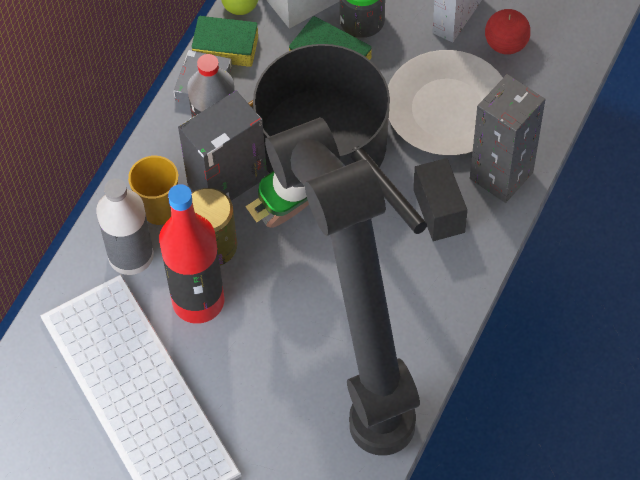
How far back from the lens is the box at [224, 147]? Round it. about 2.5 metres
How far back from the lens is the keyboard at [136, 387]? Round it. about 2.5 metres
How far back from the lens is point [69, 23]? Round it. about 3.1 metres
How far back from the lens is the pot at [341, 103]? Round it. about 2.7 metres
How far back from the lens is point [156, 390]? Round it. about 2.5 metres
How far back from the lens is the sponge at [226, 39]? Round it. about 2.7 metres
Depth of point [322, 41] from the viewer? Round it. about 2.8 metres
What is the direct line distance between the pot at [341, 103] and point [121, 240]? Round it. about 0.4 metres
